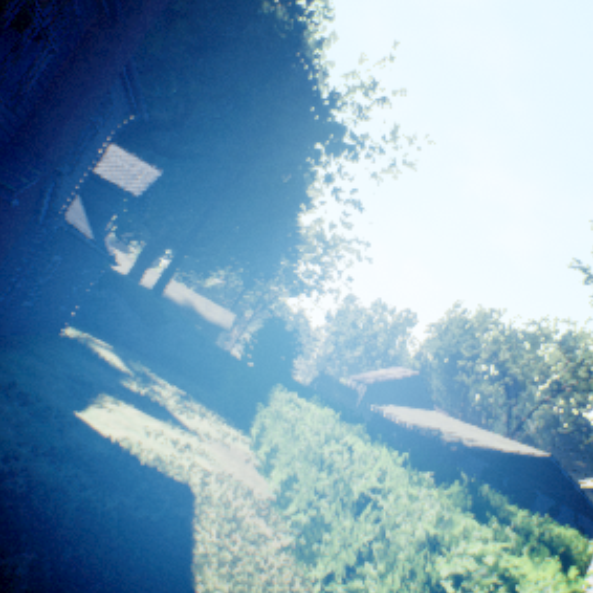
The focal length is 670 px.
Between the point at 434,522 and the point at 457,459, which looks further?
the point at 457,459

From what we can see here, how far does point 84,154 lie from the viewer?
16502 mm

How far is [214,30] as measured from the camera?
45402mm

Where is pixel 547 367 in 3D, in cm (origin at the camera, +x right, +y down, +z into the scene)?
(2547, 709, 6541)

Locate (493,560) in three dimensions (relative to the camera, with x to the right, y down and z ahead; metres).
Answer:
(2.06, 2.72, 6.90)

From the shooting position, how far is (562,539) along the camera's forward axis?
32185mm

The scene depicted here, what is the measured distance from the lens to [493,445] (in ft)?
132

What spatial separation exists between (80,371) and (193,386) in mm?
14534

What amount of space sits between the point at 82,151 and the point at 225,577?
10.8 metres

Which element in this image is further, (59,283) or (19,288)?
(59,283)

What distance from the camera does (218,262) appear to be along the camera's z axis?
76650mm

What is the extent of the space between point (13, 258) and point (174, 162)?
42.7m

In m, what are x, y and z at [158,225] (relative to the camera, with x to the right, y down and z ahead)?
(-13.25, -7.22, 67.92)

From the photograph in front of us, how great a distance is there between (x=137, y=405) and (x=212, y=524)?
30.0 feet

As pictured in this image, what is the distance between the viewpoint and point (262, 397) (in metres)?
29.5

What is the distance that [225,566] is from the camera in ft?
33.1

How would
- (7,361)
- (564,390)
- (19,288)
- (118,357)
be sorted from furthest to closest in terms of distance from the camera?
(564,390), (118,357), (19,288), (7,361)

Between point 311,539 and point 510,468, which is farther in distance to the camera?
point 510,468

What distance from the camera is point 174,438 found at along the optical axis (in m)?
18.1

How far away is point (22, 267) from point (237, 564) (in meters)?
10.0

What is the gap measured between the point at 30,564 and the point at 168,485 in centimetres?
559

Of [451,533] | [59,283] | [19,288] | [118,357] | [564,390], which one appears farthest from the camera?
[564,390]

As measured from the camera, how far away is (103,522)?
9418mm
